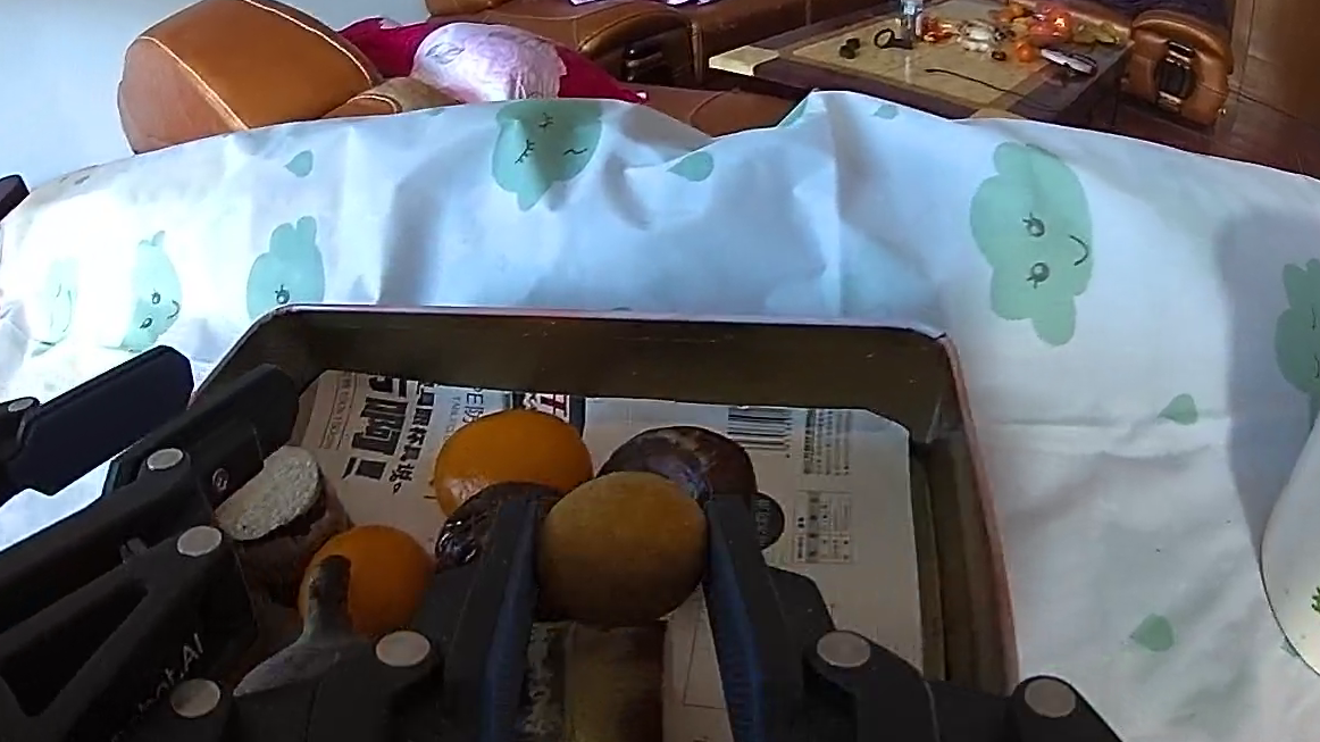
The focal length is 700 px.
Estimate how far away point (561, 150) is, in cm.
24.2
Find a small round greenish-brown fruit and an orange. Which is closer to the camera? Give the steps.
Small round greenish-brown fruit: pixel (620, 550), depth: about 10.6 cm
Orange: pixel (507, 443), depth: about 16.7 cm
Compare the depths: 10.6 < 16.7
Closer: small round greenish-brown fruit
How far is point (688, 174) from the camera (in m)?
0.22
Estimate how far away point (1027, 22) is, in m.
1.56
